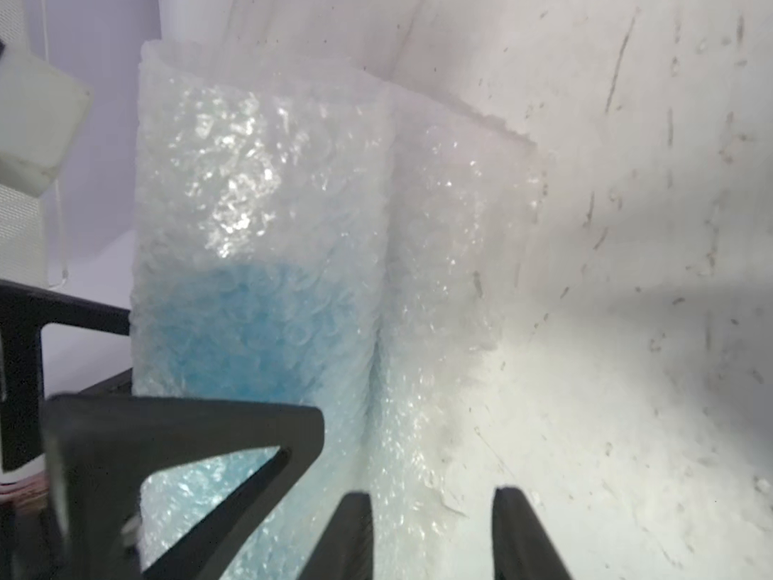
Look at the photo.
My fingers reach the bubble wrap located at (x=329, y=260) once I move 3.1 cm to the left, 1.9 cm up and 6.5 cm forward.
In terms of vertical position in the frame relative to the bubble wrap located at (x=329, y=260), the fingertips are further down.
